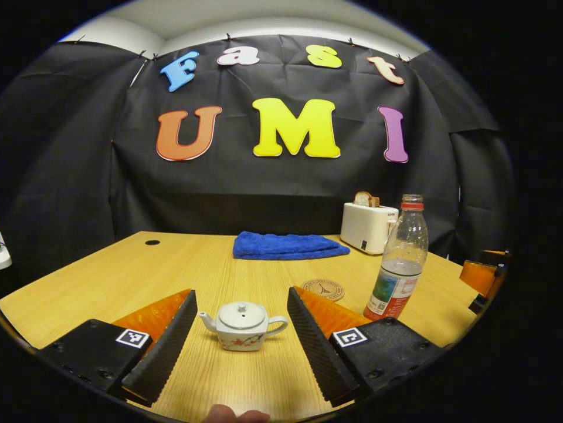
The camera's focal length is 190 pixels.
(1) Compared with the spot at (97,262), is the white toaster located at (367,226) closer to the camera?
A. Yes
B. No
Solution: B
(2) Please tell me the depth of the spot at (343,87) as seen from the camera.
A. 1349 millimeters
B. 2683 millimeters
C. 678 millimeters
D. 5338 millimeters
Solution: C
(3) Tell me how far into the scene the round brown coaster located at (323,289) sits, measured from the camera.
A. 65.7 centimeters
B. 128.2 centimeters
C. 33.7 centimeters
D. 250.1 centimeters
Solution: C
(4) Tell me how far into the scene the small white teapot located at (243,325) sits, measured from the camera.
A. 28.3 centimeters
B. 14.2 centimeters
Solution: B
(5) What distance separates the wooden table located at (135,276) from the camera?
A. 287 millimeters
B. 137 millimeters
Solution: A
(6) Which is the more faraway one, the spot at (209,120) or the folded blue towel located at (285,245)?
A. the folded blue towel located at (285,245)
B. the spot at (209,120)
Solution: B
